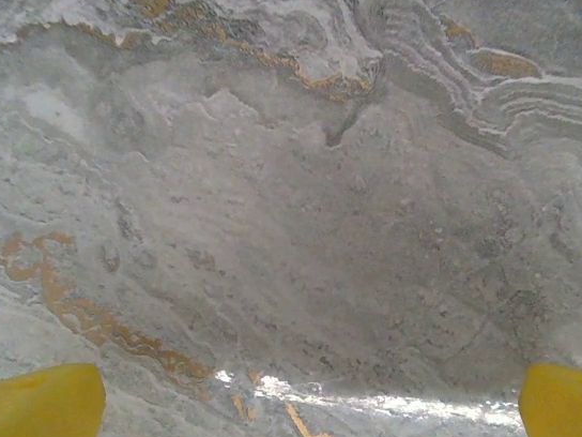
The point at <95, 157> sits 0.11 meters from the camera.
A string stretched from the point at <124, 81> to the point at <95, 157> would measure 0.02 meters.
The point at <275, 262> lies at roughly 0.10 meters from the camera.
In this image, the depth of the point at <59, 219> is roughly 0.11 meters.
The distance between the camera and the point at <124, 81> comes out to 0.10 meters.
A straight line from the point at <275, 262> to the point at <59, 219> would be 0.06 meters long.
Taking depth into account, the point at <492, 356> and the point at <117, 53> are 0.12 meters apart.
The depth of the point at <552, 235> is 0.10 meters.
